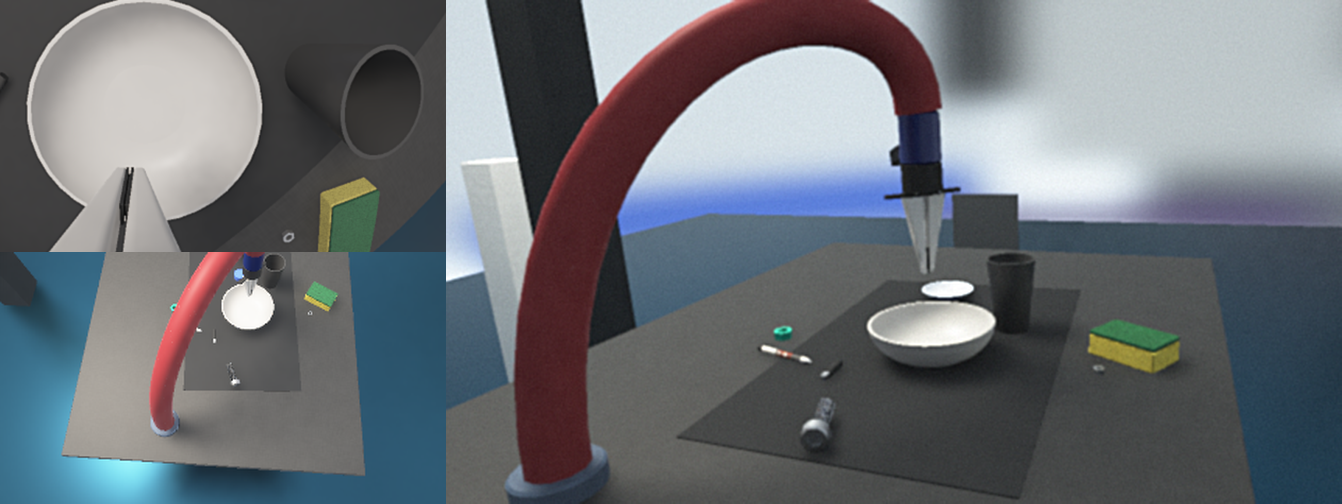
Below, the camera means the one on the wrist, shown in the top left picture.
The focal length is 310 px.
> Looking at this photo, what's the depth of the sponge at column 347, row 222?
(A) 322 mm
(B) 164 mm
(A) 322 mm
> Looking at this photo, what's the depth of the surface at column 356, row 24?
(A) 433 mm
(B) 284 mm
(B) 284 mm
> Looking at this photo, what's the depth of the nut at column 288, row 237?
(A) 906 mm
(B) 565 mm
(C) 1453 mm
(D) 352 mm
(D) 352 mm
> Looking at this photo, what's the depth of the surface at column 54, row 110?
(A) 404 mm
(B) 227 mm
(B) 227 mm
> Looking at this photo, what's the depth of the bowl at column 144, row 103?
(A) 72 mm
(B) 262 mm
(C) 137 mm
(B) 262 mm
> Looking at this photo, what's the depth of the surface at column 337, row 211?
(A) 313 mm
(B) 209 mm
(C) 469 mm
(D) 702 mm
(A) 313 mm
